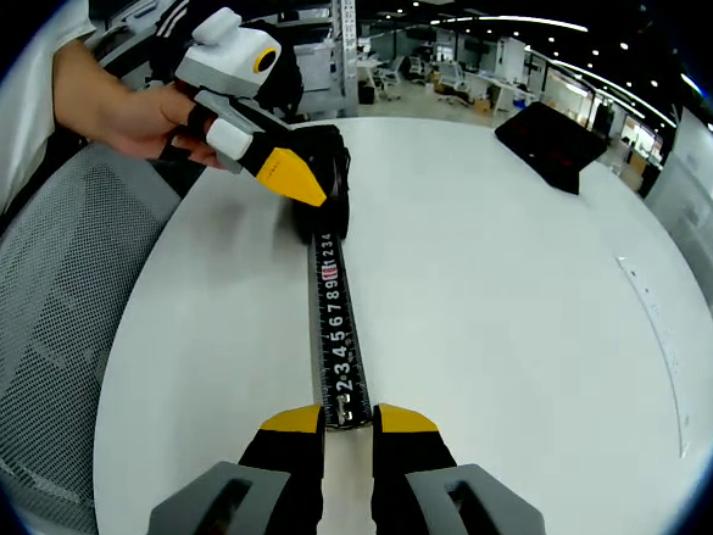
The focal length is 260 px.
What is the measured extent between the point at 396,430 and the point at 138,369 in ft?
0.635

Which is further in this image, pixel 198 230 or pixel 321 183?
pixel 198 230

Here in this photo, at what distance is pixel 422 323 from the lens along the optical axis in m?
0.170

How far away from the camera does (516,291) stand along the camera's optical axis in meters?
0.186

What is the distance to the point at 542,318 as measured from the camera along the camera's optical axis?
168 millimetres

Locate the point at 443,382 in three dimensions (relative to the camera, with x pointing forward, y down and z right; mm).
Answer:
(142, 70, 54)

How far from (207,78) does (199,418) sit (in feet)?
0.793

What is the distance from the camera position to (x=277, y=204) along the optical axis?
10.44 inches

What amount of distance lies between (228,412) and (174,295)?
0.118m

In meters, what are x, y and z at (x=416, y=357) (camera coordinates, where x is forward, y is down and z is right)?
(0.154, 0.057, 0.038)

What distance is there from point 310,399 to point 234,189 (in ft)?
0.895

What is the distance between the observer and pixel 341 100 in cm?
87.0

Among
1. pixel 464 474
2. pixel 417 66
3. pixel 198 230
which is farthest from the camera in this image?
pixel 417 66

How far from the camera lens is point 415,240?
0.224 meters

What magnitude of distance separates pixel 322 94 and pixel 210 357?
3.746 feet

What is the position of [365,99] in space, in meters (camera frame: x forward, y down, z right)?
(2.987, -2.298, 0.131)

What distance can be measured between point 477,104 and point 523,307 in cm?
441.2

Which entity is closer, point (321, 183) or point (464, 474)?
point (464, 474)

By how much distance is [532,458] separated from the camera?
0.100 m

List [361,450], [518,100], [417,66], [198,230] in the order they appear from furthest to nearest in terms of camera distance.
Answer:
[417,66]
[518,100]
[198,230]
[361,450]

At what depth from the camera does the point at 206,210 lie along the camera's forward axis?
0.267m

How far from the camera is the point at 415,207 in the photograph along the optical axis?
25.7cm
